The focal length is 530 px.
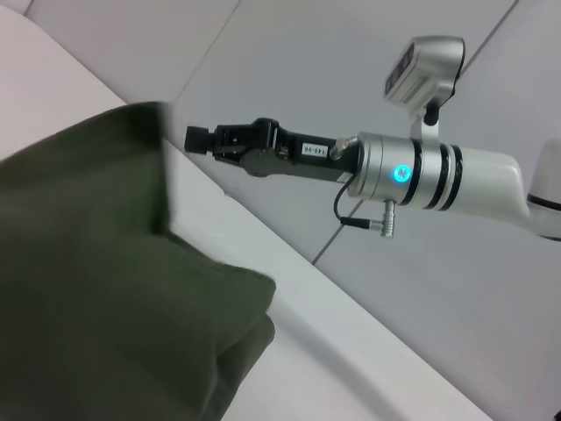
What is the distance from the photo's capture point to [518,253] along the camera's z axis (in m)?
0.774

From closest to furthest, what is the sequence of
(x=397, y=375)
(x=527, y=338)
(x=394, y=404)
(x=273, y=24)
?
(x=394, y=404)
(x=397, y=375)
(x=527, y=338)
(x=273, y=24)

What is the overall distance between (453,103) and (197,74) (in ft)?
1.450

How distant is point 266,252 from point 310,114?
0.869 feet

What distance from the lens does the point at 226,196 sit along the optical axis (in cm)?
89.7

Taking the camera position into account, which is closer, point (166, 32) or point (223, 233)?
point (223, 233)

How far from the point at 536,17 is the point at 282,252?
49.8 cm

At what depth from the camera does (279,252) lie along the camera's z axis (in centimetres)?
80.1

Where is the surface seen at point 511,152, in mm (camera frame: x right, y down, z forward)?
(341, -90, 778)

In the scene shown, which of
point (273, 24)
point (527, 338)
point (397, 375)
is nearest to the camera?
point (397, 375)

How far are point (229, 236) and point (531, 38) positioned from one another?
516 mm

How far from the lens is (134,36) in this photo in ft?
3.303

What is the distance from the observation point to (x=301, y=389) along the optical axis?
462mm

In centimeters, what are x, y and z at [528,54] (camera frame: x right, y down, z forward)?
(36.3, -22.9, 77.3)

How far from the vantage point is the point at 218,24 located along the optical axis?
37.34 inches

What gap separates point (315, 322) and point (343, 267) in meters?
0.239

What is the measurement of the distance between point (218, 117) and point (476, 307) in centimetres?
52.5

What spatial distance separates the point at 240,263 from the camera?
0.645m

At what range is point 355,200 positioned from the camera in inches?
33.67

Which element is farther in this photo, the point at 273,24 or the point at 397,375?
the point at 273,24

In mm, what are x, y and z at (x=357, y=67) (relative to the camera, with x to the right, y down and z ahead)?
(132, -235, 860)

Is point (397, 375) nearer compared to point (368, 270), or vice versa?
point (397, 375)

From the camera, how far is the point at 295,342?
0.545m
